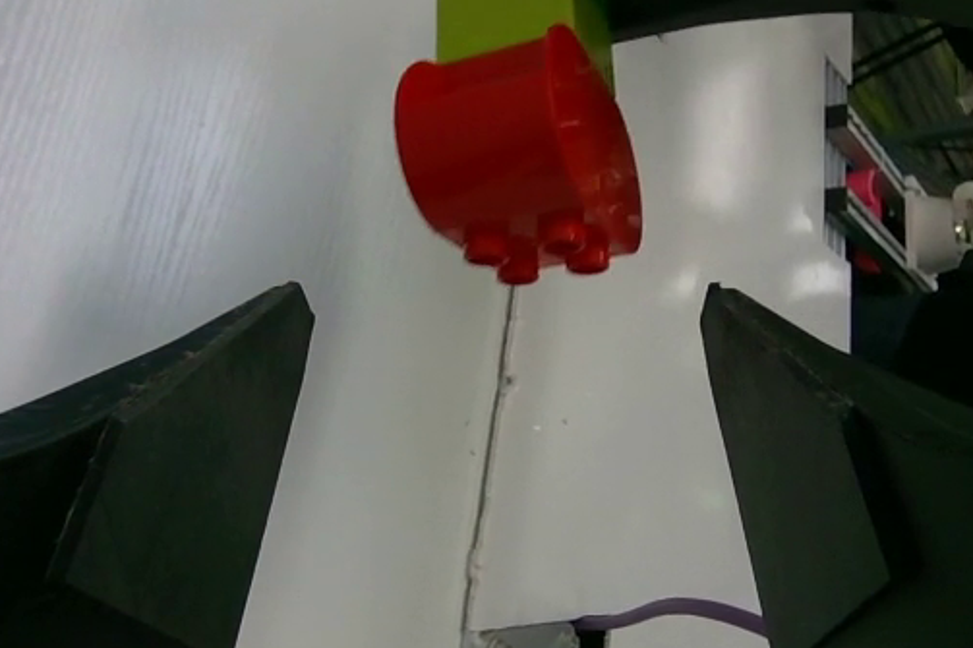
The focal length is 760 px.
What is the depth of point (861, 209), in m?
0.893
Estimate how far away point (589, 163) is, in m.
0.144
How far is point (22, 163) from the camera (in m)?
0.246
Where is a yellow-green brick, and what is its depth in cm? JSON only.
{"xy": [501, 10], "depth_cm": 16.0}
